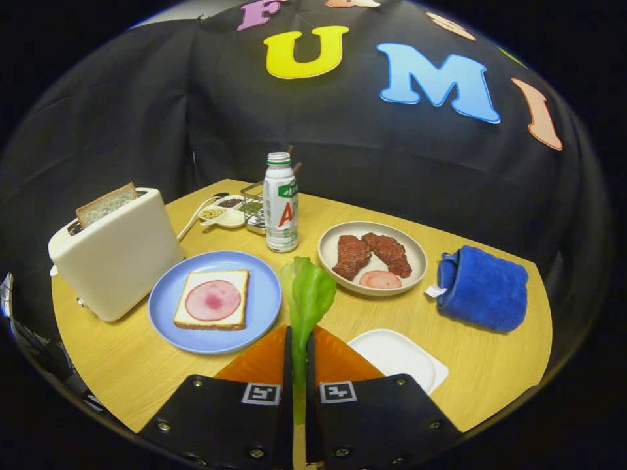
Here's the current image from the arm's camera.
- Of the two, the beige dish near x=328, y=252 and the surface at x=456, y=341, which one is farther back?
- The beige dish near x=328, y=252.
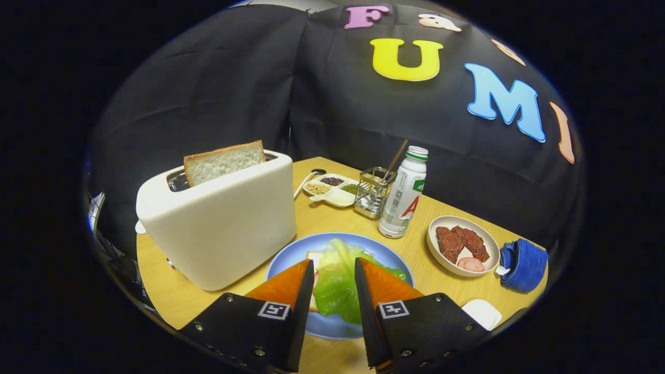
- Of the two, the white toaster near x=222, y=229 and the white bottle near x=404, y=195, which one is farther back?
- The white bottle.
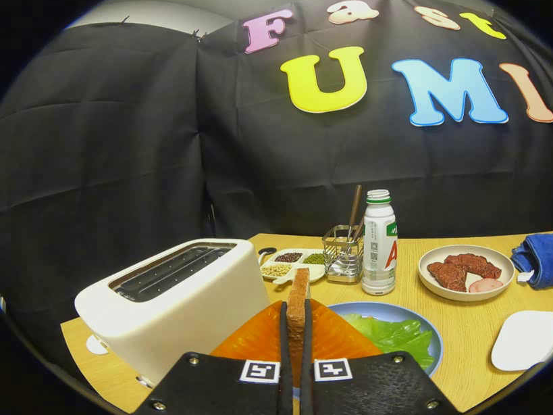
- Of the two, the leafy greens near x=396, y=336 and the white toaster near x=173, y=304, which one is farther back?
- The leafy greens.
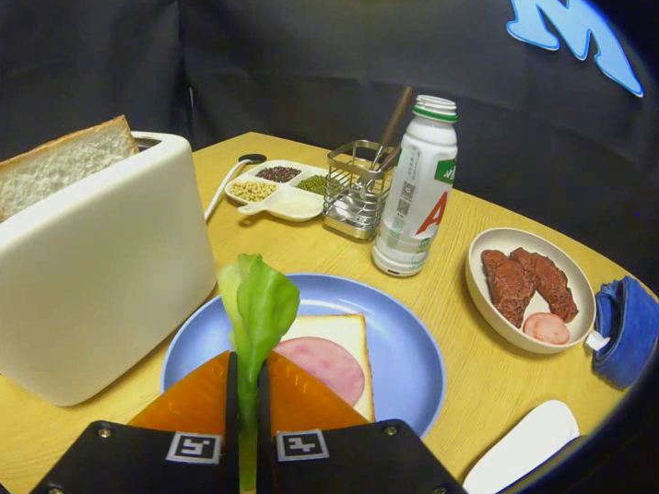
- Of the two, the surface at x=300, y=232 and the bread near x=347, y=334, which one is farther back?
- The surface at x=300, y=232.
